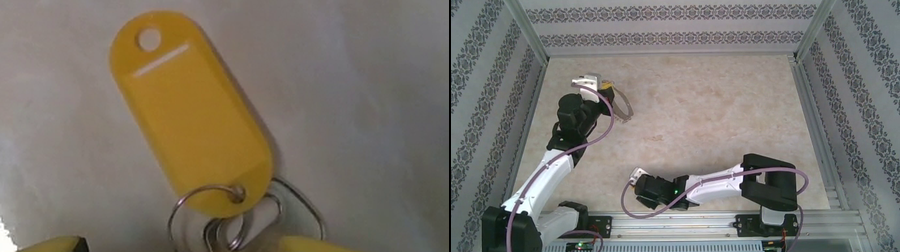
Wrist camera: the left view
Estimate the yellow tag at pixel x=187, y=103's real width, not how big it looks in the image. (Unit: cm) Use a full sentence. The width across the yellow tag at pixel x=187, y=103 works out to 2.3 centimeters.
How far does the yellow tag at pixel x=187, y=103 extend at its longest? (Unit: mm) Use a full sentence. The span of the yellow tag at pixel x=187, y=103 along its longest direction is 49 millimeters.
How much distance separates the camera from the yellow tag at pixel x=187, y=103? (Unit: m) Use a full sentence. In camera coordinates, the yellow tag at pixel x=187, y=103 has a depth of 0.109 meters.
